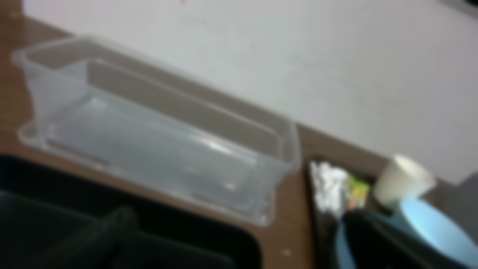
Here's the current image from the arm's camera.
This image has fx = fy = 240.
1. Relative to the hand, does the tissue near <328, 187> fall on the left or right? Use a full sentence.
To grasp the tissue near <328, 187>, the jaws have to slide right.
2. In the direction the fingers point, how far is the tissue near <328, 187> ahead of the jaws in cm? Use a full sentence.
Only counting the approach direction, the tissue near <328, 187> is forward of the fingertip plane by 23.8 cm.
